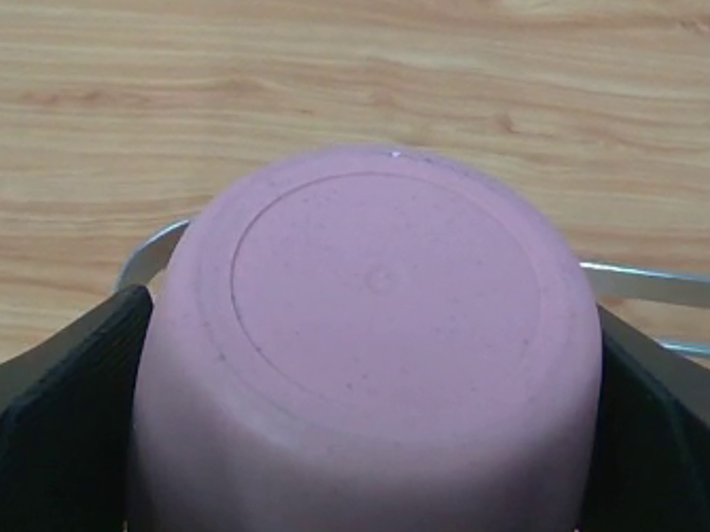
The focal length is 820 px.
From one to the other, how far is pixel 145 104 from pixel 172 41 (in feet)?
0.12

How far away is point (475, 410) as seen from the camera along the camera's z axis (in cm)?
8.4

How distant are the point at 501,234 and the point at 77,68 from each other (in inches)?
11.93

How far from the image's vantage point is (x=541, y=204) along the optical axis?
12.44 inches

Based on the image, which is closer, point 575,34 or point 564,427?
point 564,427

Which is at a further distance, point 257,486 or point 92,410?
point 92,410

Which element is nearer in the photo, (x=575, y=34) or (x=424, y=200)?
(x=424, y=200)

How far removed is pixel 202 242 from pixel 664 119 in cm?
28.2

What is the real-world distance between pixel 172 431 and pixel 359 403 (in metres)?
0.02

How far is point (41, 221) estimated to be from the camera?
0.32 metres

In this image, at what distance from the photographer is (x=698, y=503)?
0.284 feet

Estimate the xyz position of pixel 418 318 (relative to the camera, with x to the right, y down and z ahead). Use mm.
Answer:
(7, 6, 90)

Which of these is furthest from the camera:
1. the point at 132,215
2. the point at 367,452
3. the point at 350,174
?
the point at 132,215

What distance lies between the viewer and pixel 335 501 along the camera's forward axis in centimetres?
8.0

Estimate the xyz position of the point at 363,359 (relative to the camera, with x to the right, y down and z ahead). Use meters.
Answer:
(0.001, 0.010, 0.086)

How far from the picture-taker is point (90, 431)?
0.12m

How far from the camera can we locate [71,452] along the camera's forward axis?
10.9 centimetres

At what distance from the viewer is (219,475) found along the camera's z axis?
8.4 centimetres

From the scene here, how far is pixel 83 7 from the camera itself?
371mm

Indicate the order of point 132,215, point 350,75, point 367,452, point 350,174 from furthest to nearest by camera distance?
point 350,75 → point 132,215 → point 350,174 → point 367,452

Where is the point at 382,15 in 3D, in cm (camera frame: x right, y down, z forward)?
(1.2, -11.2, 36.2)

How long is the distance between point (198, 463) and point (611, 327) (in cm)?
6.9

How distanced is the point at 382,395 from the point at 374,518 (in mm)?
12
